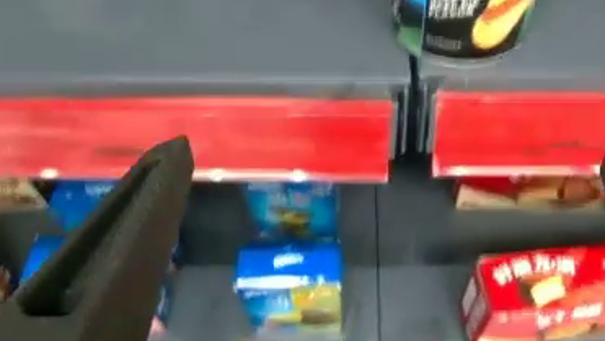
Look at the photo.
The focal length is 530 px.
pixel column 483, row 263 observed depth: 20 inches
distance camera to pixel column 328, row 129: 10 inches
pixel column 447, row 183 depth (from camera): 26 inches
